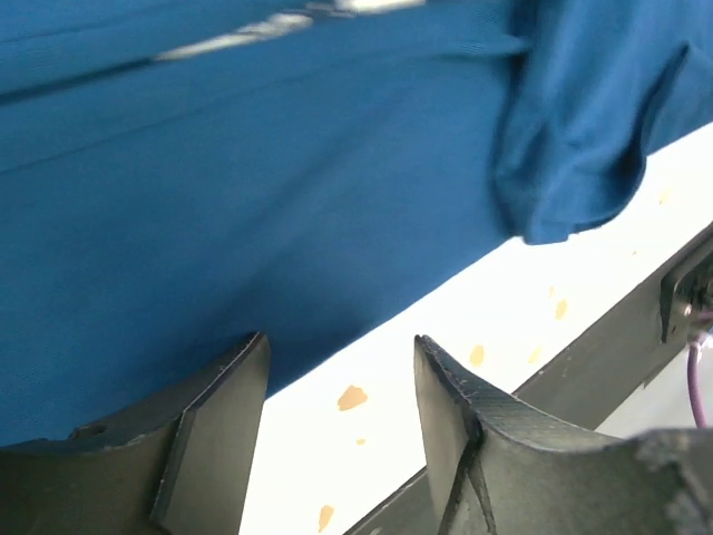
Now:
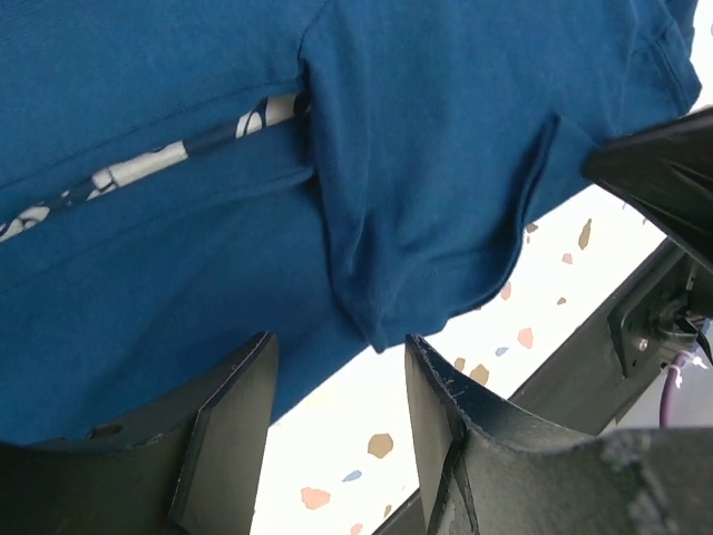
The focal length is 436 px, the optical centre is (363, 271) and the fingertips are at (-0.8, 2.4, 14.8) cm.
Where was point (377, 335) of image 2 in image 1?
[531, 226]
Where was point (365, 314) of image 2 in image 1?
[527, 202]
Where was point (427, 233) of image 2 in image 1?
[584, 138]
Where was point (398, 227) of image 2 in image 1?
[567, 124]
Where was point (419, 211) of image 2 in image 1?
[585, 113]
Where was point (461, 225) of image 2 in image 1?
[609, 138]
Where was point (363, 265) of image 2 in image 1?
[534, 154]
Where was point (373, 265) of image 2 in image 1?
[543, 155]
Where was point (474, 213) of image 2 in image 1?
[618, 128]
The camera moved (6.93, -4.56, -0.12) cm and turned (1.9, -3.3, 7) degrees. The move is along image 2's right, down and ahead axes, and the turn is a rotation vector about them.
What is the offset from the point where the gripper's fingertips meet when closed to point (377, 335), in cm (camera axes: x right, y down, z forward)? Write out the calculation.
Match in image 1: (531, 226)
Lens distortion: small
Corrected for the turn = (531, 226) rotated by (-1.9, 3.3, -7) degrees = (554, 218)
Shift in x = 554 - 377 = 177 px
Pixels from centre = 554 - 363 = 191 px
Depth = (focal length · move right - pixels from centre · move ahead) / shift = (436 · 6.93 - 191 · (-0.12)) / 177 = (3021.48 - (-22.92)) / 177 = 3044.4 / 177 = 17.2 cm
Right of the camera = (x - centre x) · depth / focal length = (377 - 363) · 17.2 / 436 = 0.6 cm
Down from the camera = (y - centre y) · depth / focal length = (335 - 271) · 17.2 / 436 = 2.5 cm
From the fingertips = (right, down, depth) - fingertips = (0.6, 2.5, 17.2) - (-0.8, 2.4, 14.8) = (1.4, 0.1, 2.4) cm
Would closing now pinch that exact spot? no
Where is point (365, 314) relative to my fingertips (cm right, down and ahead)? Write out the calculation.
Match in image 1: (527, 202)
Lens distortion: small
Corrected for the turn = (527, 202) rotated by (-1.9, 3.3, -7) degrees = (546, 194)
Shift in x = 546 - 365 = 181 px
Pixels from centre = 546 - 363 = 183 px
Depth = (focal length · move right - pixels from centre · move ahead) / shift = (436 · 6.93 - 183 · (-0.12)) / 181 = (3021.48 - (-21.96)) / 181 = 3043.44 / 181 = 16.8 cm
Right of the camera = (x - centre x) · depth / focal length = (365 - 363) · 16.8 / 436 = 0.1 cm
Down from the camera = (y - centre y) · depth / focal length = (314 - 271) · 16.8 / 436 = 1.7 cm
From the fingertips = (right, down, depth) - fingertips = (0.1, 1.7, 16.8) - (-0.8, 2.4, 14.8) = (0.9, -0.7, 2.0) cm
Would closing now pinch that exact spot? no
